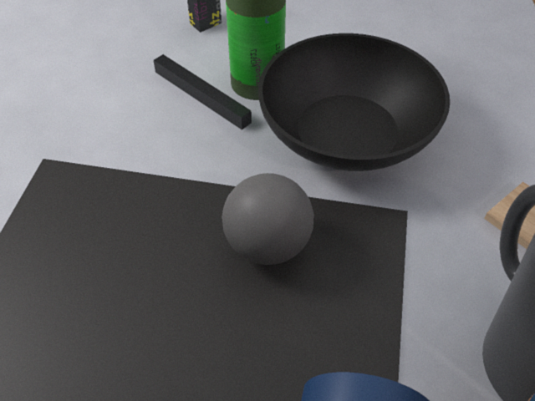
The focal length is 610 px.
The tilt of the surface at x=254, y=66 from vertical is 0 deg.
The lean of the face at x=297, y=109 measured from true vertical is 51 deg.
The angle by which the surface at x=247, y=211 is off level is 37 deg.
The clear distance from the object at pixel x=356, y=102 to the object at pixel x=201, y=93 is 0.8 in.
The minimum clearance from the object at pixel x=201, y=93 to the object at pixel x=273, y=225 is 3.3 in.
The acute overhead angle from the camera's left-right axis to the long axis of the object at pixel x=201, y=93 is 43 deg.
